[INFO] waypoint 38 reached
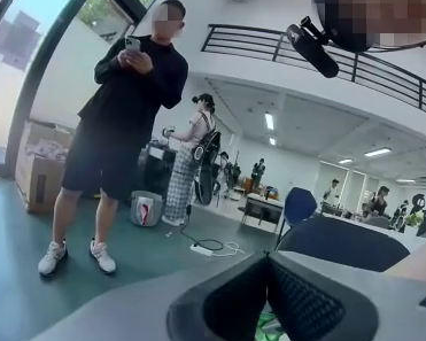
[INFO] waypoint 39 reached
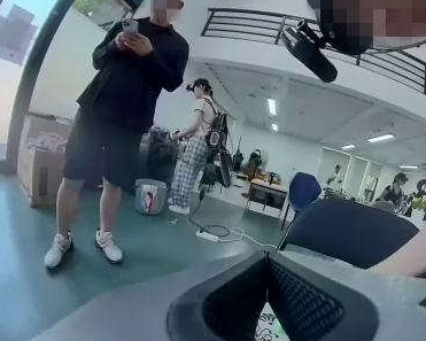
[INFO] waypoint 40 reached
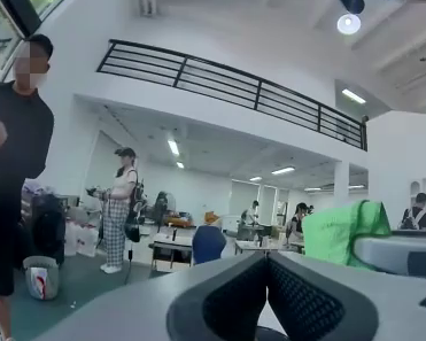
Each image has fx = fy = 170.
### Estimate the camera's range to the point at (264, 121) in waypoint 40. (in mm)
It's about 2760mm away.

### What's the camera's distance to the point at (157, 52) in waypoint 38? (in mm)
The point at (157, 52) in waypoint 38 sits about 906mm away.

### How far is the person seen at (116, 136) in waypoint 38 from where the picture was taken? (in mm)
I'd estimate 895mm.

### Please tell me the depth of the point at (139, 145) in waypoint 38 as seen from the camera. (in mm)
Looks like 1000mm.

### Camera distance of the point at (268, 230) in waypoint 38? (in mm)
The point at (268, 230) in waypoint 38 sits about 2564mm away.

